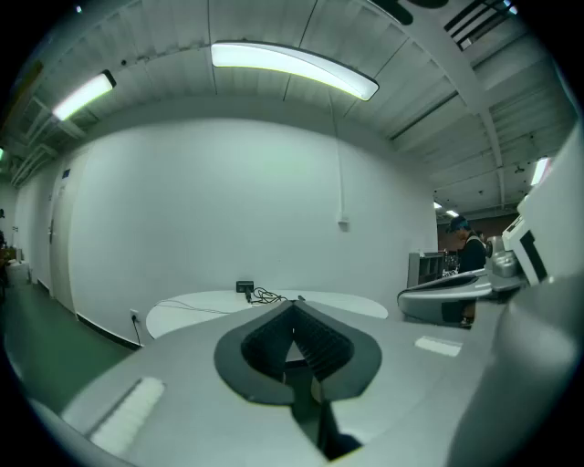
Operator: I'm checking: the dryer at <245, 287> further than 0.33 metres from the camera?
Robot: Yes
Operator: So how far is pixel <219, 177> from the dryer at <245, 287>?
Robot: About 0.814 metres
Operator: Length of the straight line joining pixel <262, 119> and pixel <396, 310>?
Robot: About 2.395 metres
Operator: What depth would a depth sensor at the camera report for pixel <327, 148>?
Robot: About 1.171 metres
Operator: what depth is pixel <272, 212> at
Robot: About 0.985 metres
